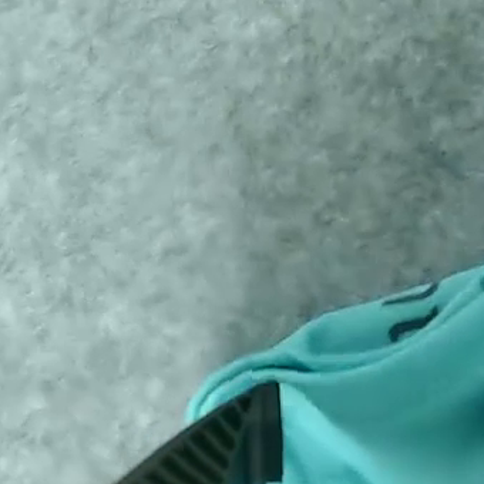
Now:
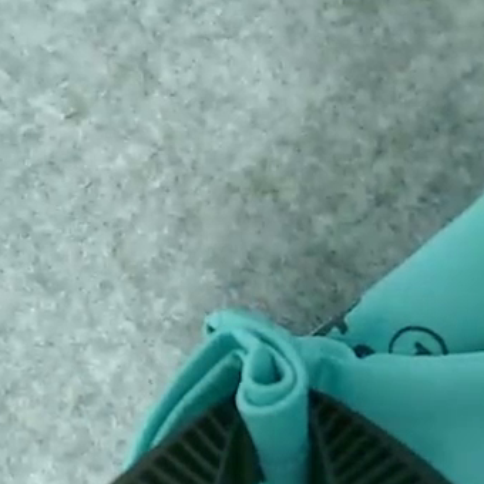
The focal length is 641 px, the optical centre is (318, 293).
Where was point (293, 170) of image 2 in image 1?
[421, 72]
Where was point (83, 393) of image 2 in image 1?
[172, 246]
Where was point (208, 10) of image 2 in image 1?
out of view
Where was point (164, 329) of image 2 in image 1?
[265, 199]
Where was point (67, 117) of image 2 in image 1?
out of view
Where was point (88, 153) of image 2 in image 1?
[218, 17]
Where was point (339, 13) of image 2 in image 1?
out of view
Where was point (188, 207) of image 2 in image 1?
[310, 88]
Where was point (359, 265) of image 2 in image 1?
[465, 171]
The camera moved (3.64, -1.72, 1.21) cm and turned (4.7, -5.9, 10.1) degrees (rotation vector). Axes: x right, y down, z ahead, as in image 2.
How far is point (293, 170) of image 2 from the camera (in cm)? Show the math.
Match in image 1: (421, 72)
Lens distortion: small
With the camera's turn undone = (421, 72) rotated by (-4.7, 5.9, -10.1) degrees = (450, 105)
Parallax in x = 450 − 293 = 157 px
Pixels from centre = 450 − 318 = 132 px
Depth = (focal length × move right − pixels from centre × move ahead) ÷ parallax = (641 × 3.64 − 132 × 1.21) ÷ 157 = (2333.24 − 159.72) ÷ 157 = 2173.52 ÷ 157 = 13.8 cm
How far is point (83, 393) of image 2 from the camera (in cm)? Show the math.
Match in image 1: (172, 246)
Lens distortion: small
With the camera's turn undone = (172, 246) rotated by (-4.7, 5.9, -10.1) degrees = (239, 319)
Parallax in x = 239 − 83 = 156 px
Pixels from centre = 239 − 318 = -79 px
Depth = (focal length × move right − pixels from centre × move ahead) ÷ parallax = (641 × 3.64 − (-79) × 1.21) ÷ 156 = (2333.24 − (-95.59)) ÷ 156 = 2428.83 ÷ 156 = 15.6 cm
